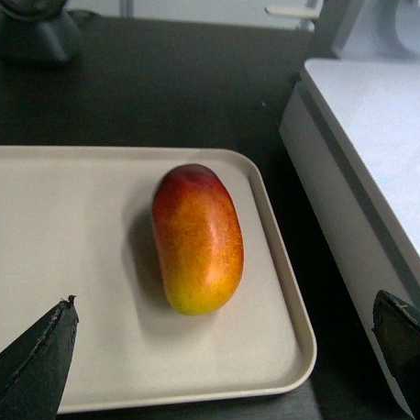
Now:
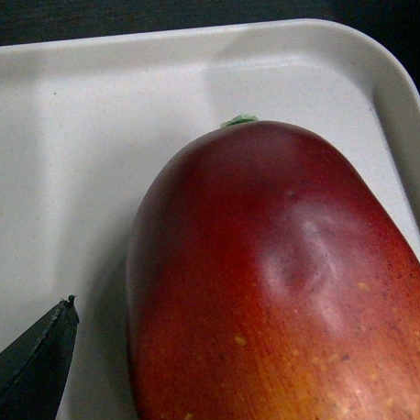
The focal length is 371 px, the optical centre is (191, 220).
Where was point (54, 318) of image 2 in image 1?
on the gripper
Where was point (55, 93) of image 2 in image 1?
[128, 164]
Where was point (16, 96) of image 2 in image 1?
[114, 163]
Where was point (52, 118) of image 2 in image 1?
[126, 172]
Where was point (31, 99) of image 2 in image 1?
[119, 165]
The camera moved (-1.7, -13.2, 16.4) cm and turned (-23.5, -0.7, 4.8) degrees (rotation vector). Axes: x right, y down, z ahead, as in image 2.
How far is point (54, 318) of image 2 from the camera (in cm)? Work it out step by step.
In image 1: it moves with the camera, so can't triangulate
Estimated depth ≈ 8.5 cm
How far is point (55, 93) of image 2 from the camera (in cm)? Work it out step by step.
In image 1: (128, 164)
Lens distortion: small
With the camera's turn undone = (128, 164) rotated by (23.5, 0.7, -4.8) degrees = (111, -5)
Disparity in y = -5 − 93 = -98 px
Pixels from centre = -5 − 220 = -225 px
Depth = (focal length × move down − pixels from centre × move ahead) ÷ disparity = (371 × (-13.2) − (-225) × 16.4) ÷ (-98) = (-4897.2 − (-3690)) ÷ (-98) = -1207.2 ÷ (-98) = 12.3 cm
